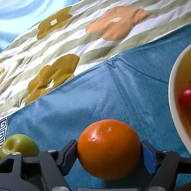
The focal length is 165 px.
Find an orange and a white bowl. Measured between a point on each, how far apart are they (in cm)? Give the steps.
Orange: pixel (108, 149), depth ~ 11.5 cm
White bowl: pixel (175, 92), depth ~ 15.5 cm
Offset across the image ~ 8.1 cm
Depth offset = 15.5 - 11.5 = 4.0 cm
Distance = sqrt(offset across the image**2 + depth offset**2) = sqrt(8.1**2 + 4.0**2) = 9.0 cm
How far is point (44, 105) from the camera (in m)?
0.261
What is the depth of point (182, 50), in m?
0.221
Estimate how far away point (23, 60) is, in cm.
81.3
